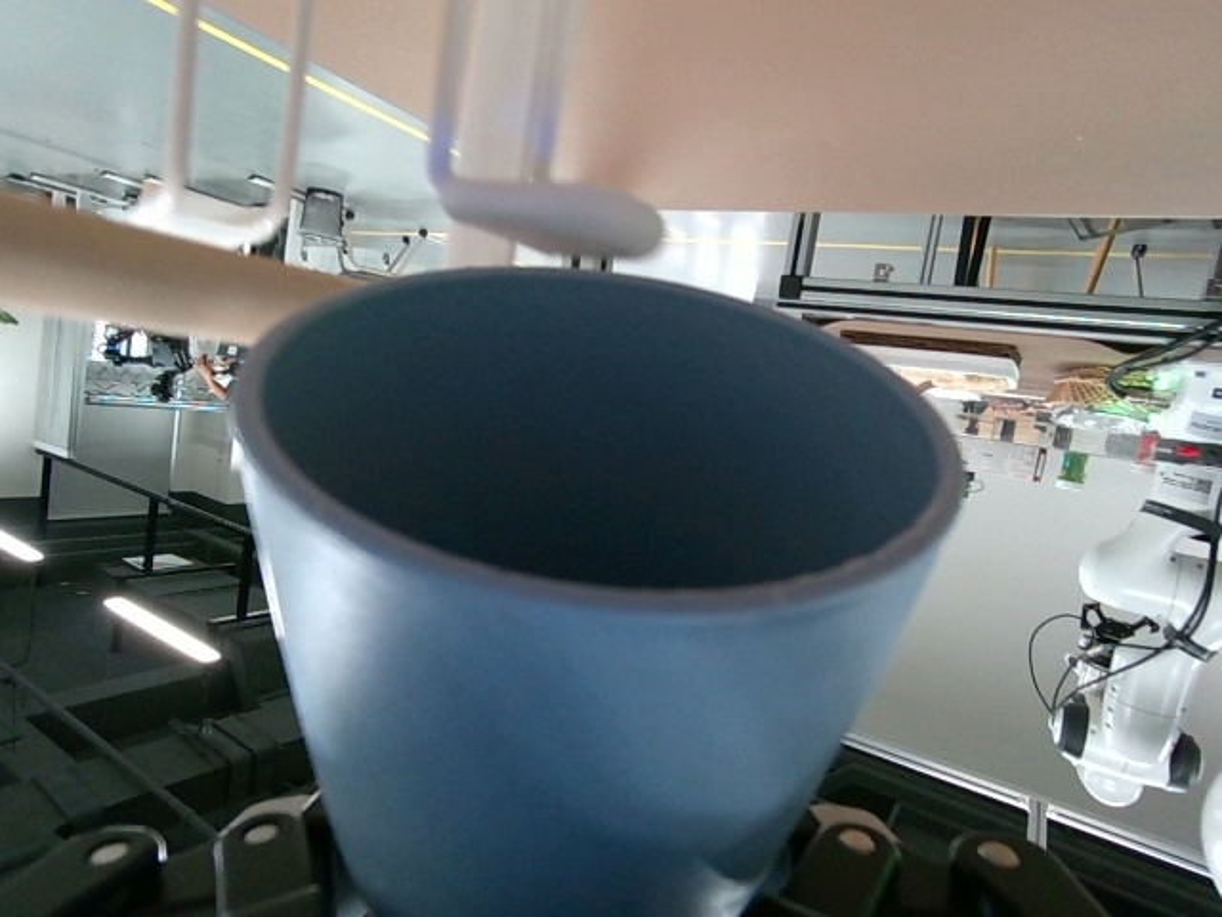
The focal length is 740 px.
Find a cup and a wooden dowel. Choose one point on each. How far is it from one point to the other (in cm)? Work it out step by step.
Cup: pixel (573, 631), depth ≈ 5.9 cm
Wooden dowel: pixel (115, 256), depth ≈ 9.5 cm
Difference across the image ≈ 7.3 cm
Depth difference = 9.5 − 5.9 = 3.6 cm
Total distance = √(difference across the image² + depth difference²) = √(7.3² + 3.6²) = 8.1 cm
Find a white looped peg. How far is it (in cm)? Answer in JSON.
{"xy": [545, 207], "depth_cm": 10.4}
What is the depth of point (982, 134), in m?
0.411
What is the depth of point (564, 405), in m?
0.116
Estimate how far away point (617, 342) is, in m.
0.112
